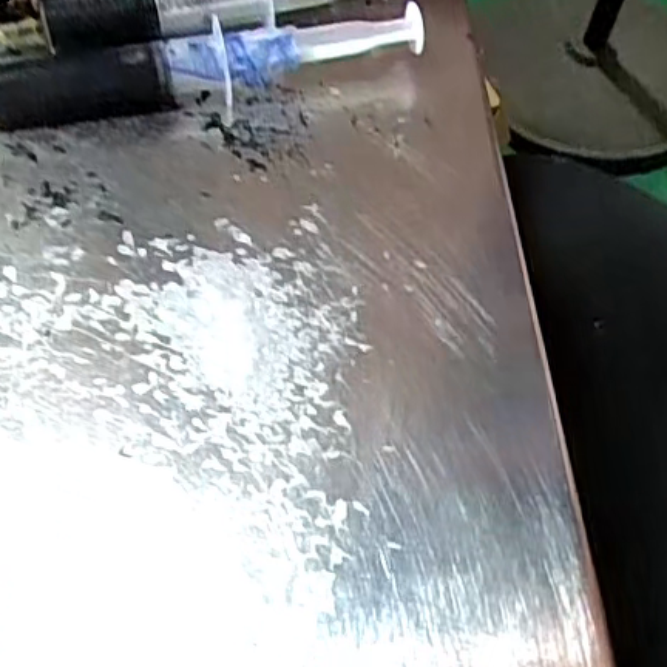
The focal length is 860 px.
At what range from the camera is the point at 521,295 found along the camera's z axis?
10.29 inches

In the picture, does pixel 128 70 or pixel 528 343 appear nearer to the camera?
pixel 528 343

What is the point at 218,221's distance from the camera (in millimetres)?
263

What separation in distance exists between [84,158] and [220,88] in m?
0.050

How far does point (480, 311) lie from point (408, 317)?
0.073ft

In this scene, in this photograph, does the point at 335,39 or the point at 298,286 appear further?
the point at 335,39

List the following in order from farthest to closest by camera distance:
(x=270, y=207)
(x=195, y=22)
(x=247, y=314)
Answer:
(x=195, y=22) → (x=270, y=207) → (x=247, y=314)

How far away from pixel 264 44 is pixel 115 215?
76 mm

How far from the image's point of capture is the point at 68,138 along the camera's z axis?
27.9 centimetres

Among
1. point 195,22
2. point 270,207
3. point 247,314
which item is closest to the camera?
point 247,314

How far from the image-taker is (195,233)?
10.31 inches

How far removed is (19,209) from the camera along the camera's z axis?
0.263 metres

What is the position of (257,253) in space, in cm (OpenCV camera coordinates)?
(-2.3, -2.4, 25.9)

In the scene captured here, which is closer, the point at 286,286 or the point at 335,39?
the point at 286,286

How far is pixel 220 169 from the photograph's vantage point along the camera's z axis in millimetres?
277

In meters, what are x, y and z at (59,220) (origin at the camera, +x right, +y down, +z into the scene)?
(-0.084, -0.035, 0.262)

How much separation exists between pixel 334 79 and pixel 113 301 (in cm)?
11.2

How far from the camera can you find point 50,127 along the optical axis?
0.282 m

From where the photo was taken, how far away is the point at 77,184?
0.883 feet

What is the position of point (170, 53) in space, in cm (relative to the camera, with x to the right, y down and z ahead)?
(-5.3, -9.0, 27.9)

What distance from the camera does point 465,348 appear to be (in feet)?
0.809

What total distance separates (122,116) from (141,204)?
38 mm
